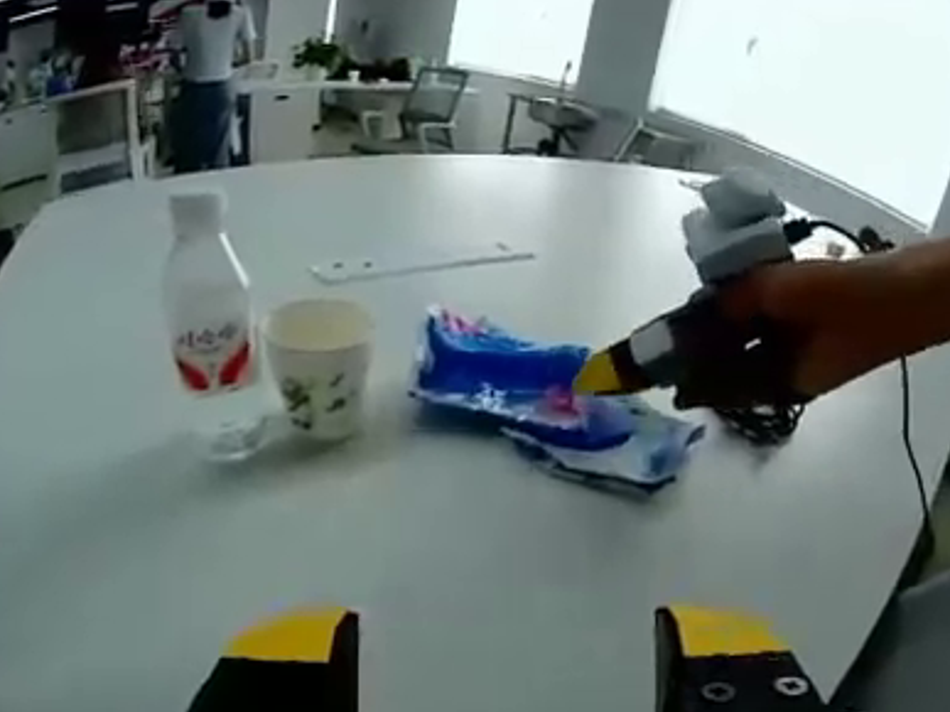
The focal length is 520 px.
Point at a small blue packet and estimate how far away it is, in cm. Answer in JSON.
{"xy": [479, 371], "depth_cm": 37.5}
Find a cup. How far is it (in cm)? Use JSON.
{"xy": [327, 391], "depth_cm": 30.7}
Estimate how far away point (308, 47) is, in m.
2.89
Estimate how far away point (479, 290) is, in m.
0.56
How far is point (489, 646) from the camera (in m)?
0.24
